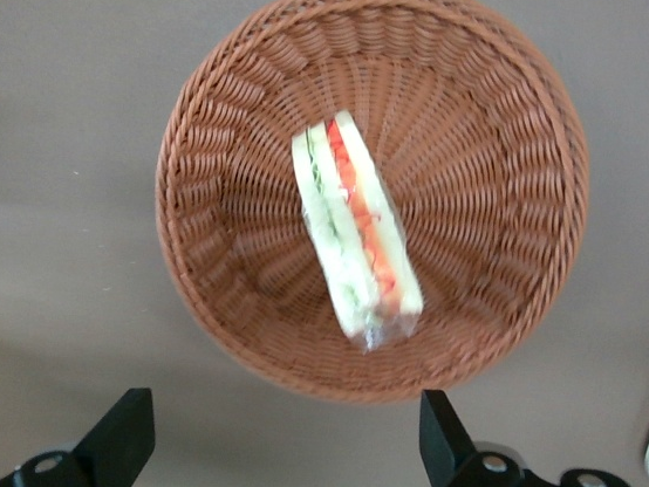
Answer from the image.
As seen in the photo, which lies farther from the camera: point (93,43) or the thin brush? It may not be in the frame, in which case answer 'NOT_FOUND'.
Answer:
NOT_FOUND
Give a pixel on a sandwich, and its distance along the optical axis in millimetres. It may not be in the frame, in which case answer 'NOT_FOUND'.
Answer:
(356,239), 274 millimetres
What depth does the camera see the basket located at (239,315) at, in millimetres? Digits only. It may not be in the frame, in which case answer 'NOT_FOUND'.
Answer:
354
